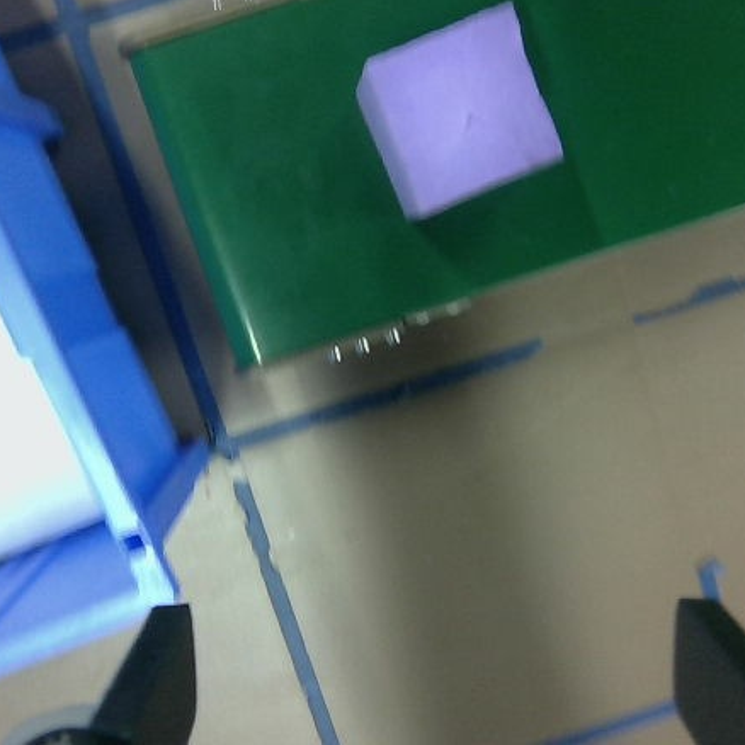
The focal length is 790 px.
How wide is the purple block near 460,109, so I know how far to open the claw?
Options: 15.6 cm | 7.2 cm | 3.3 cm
7.2 cm
